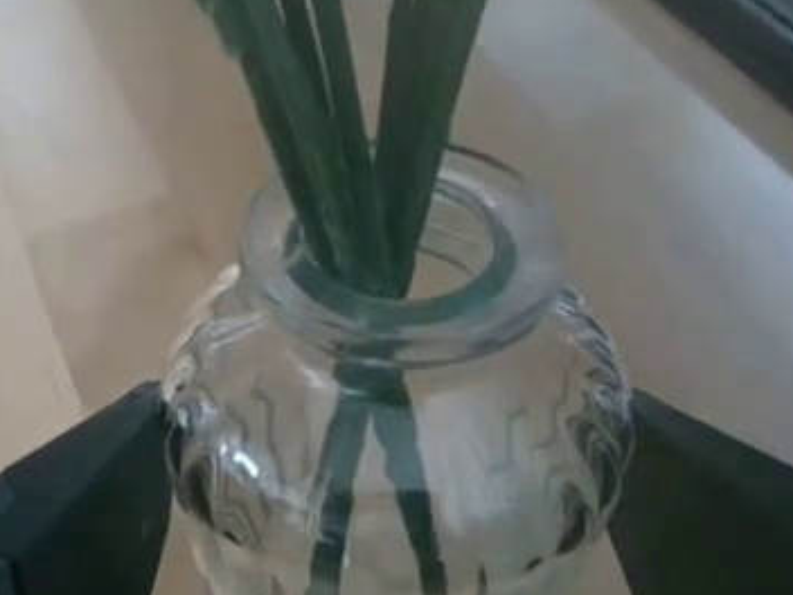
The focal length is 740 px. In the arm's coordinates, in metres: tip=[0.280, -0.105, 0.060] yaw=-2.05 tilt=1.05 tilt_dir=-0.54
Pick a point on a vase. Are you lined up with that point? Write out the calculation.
Vase: at (402, 440)
Going straight down, the gripper lands at: (373, 427)
Offset right in the image ≈ -0.001 m
Offset up in the image ≈ -0.014 m
Image right, in the arm's axes = (cos(yaw), sin(yaw)) = (cos(-2.05), sin(-2.05)) = (-0.461, -0.887)
Image up, in the arm's axes = (-sin(yaw), cos(yaw)) = (0.887, -0.461)
Move = offset right * image right + offset up * image up = -0.001 * (-0.461, -0.887) + (-0.014) * (0.887, -0.461) = (-0.012, 0.007) m
Target = tip + move = (0.280, -0.105) + (-0.012, 0.007) = (0.268, -0.098) m
Distance to move = sqrt((-0.012)^2 + 0.007^2) = 0.014 m
Lined up (within 0.02 m)? 0.014 < 0.02, so yes
